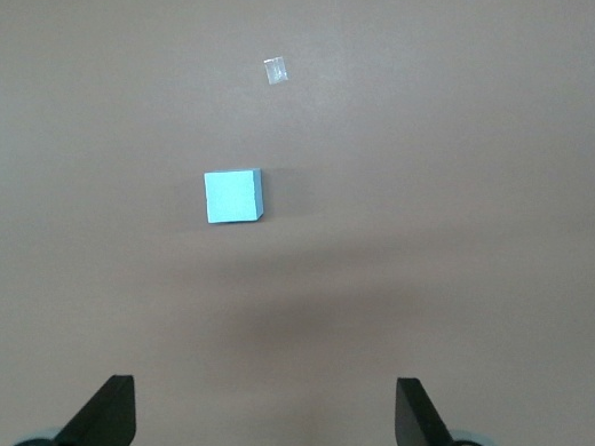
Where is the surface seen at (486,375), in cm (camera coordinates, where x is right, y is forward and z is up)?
(26.5, 61.9, -21.3)

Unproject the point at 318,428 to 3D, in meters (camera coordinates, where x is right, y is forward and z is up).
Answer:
(0.031, 0.646, -0.299)

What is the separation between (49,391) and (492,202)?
2.249 feet

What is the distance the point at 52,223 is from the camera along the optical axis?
1.985 ft

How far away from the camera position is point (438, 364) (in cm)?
61.9

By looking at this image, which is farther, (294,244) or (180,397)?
(180,397)

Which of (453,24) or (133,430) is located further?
(453,24)

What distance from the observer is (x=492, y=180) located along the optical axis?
0.570 meters

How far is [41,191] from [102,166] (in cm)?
9.4

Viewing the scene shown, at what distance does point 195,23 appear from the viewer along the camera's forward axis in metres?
0.547

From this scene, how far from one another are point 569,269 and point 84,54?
0.693m

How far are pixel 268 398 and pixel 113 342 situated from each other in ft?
0.776

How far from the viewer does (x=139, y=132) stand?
0.576 metres

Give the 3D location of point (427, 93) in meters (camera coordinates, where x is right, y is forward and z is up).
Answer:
(0.162, 0.552, 0.163)

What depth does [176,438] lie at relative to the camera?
65.9 cm

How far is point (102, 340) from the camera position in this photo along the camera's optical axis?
635 millimetres

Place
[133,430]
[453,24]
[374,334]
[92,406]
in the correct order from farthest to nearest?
[374,334] → [453,24] → [133,430] → [92,406]

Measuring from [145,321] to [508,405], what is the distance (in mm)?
526

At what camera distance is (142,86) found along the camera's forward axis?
22.23 inches

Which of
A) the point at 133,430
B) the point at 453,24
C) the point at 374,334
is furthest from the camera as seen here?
the point at 374,334

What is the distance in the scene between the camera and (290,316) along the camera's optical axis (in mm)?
617

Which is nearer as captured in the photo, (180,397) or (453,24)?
(453,24)

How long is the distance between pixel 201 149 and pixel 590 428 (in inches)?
26.19
